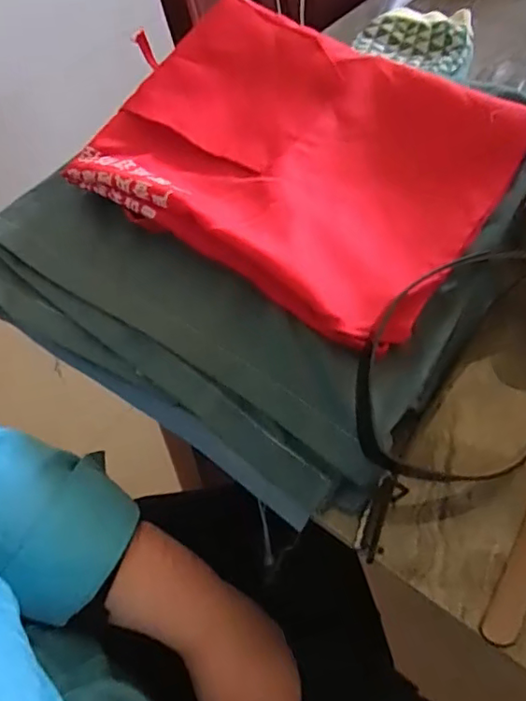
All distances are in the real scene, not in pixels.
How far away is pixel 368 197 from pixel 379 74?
5.22 inches

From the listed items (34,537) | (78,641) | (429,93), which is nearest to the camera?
(34,537)

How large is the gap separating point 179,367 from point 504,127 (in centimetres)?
30.6

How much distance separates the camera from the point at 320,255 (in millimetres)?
391

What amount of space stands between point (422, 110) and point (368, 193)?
0.099 meters

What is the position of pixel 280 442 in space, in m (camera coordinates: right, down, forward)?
(0.011, 0.058, 0.364)

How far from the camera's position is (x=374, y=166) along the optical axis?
1.477 ft

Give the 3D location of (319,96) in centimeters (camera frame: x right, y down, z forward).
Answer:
(4.8, -21.7, 48.0)

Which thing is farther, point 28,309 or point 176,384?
point 28,309

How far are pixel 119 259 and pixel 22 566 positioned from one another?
22.6 cm

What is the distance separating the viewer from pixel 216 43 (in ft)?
1.630

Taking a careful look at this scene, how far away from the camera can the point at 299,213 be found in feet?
1.356

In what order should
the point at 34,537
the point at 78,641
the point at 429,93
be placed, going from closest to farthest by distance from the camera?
the point at 34,537 → the point at 78,641 → the point at 429,93

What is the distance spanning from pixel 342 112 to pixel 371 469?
1.001 feet

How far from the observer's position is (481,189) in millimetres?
425

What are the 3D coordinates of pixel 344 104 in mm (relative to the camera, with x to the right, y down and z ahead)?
(69, -210, 479)

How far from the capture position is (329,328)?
36.0 cm

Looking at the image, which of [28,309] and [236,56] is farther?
[236,56]

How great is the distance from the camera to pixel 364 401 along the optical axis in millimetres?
343

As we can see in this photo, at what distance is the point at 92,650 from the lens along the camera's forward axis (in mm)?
404

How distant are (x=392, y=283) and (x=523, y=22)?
557 mm

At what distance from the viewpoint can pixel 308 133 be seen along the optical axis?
0.465 m
